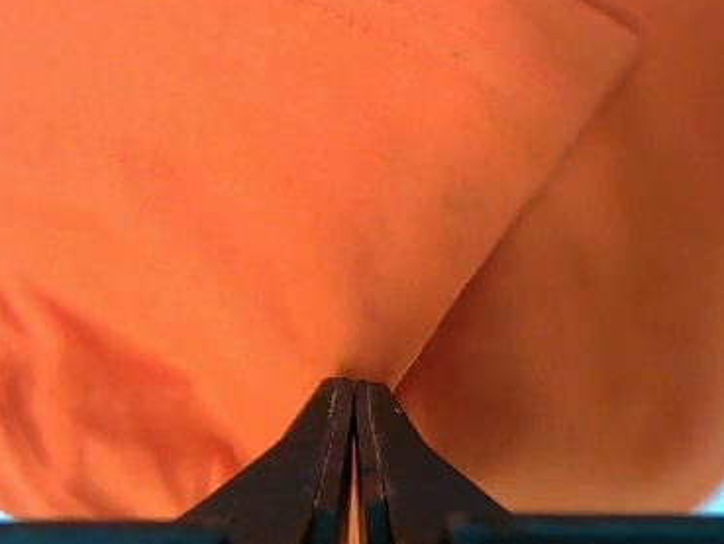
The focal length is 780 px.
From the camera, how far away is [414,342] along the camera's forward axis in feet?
0.553

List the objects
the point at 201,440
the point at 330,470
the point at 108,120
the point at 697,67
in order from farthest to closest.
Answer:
the point at 201,440 → the point at 108,120 → the point at 697,67 → the point at 330,470

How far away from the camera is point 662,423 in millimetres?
165

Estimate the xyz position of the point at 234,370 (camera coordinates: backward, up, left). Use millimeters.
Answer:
(-184, -23, 30)

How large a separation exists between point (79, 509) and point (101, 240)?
7.5 centimetres

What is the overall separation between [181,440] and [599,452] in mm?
101

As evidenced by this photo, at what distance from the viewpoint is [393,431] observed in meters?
0.111

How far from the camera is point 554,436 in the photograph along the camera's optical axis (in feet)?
0.547

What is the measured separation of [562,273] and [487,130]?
3.5 centimetres

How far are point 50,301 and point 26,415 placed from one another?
0.127 ft

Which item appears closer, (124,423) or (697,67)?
(697,67)

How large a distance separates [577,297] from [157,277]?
94mm

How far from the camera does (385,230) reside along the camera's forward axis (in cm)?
16.2

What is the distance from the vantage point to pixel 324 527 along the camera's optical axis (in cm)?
7.9

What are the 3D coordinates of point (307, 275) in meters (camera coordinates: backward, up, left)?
(-0.169, -0.001, 0.012)

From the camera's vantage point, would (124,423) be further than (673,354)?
Yes

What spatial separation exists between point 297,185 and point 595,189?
6.1 centimetres

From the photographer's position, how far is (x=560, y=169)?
0.157 meters

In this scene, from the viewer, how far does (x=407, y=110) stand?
0.506ft

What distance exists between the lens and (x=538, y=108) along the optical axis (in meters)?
0.151

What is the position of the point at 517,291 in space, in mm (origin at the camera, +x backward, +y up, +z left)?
(-166, -4, -33)

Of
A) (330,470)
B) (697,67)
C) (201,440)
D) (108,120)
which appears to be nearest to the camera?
(330,470)

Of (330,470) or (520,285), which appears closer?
(330,470)
